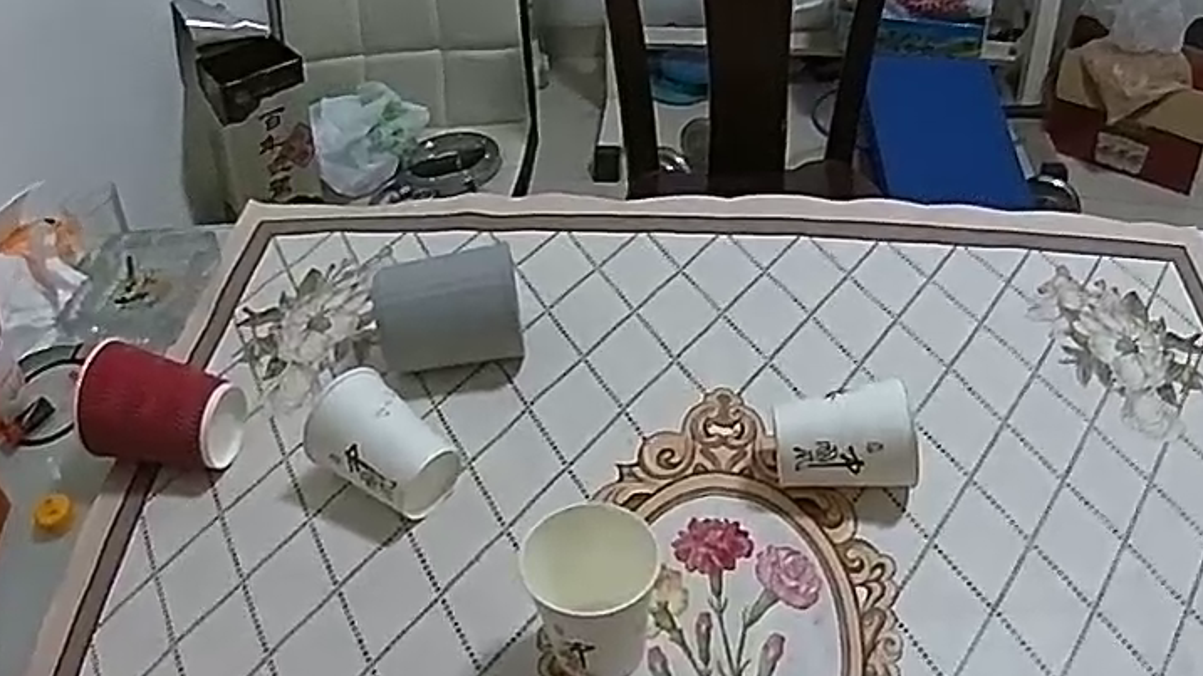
**Sweeping a ruler's edge top-to-bottom across the picture, which object does it meet first, the grey cup at (447, 304) or the white paper cup at (589, 589)?**
the grey cup

**If x were measured rightward from the left edge, which of the red ribbed cup at (153, 405) and the image centre would have the higher x, the centre or the object?**
the centre

**Sweeping the red ribbed cup at (153, 405) farther from the white paper cup at (589, 589): fingers go on which side of the red ribbed cup at (153, 405), left or right, in the camera view?**
right

